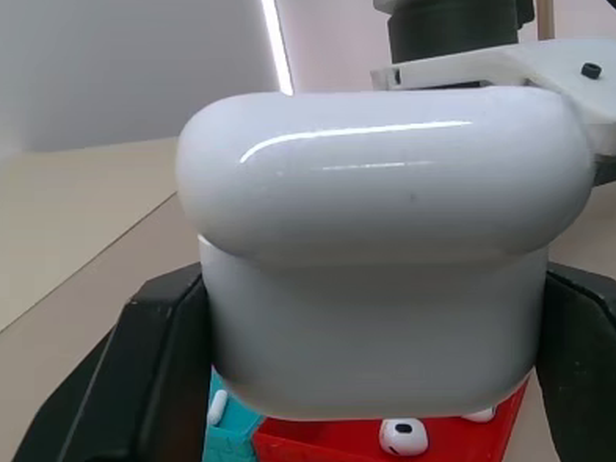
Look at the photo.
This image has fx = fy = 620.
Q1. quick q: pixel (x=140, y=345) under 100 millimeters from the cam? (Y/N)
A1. Y.

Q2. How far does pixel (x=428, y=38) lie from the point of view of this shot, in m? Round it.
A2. About 0.24 meters.

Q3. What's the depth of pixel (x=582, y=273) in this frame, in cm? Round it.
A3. About 9 centimeters.

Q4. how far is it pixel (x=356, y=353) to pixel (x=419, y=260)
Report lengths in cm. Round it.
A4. About 2 centimeters.

